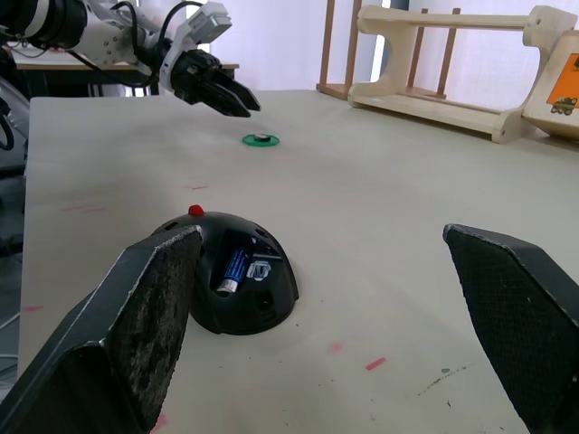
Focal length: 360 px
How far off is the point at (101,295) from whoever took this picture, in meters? 0.062 m.
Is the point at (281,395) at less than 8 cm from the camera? No.
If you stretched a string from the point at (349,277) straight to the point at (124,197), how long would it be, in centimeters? 20.3 cm.
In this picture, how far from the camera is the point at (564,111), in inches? 19.6 in.
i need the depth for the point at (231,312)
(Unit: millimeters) 173 mm.
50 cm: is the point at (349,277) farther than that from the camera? No.
